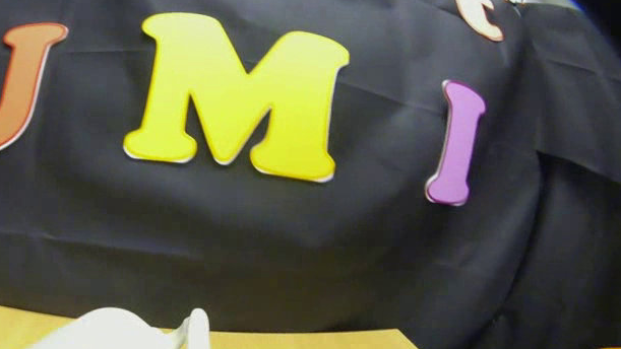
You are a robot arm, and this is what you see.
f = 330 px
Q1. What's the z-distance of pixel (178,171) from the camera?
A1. 17.7 inches.

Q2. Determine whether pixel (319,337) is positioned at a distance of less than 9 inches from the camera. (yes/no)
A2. No.

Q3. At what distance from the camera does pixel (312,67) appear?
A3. The camera is 20.6 inches from pixel (312,67).

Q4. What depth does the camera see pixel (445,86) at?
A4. Somewhere near 25.2 inches.

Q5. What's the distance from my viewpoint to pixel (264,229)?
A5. About 20.0 inches from the camera.

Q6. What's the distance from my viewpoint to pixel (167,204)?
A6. Around 17.5 inches.

